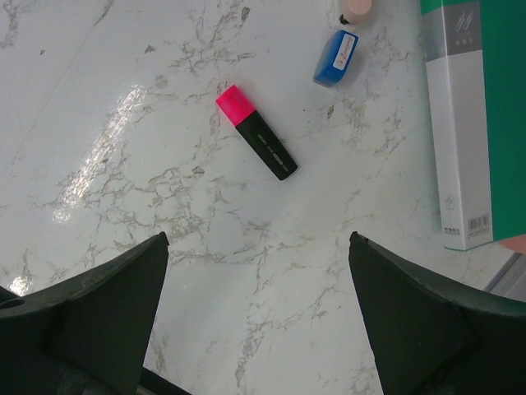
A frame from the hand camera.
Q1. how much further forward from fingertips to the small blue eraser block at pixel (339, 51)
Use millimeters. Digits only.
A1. 196

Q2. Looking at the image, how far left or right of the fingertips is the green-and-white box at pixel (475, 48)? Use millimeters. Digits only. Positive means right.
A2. 199

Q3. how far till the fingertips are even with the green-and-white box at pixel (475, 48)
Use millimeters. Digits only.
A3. 209

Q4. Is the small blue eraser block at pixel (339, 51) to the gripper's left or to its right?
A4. right

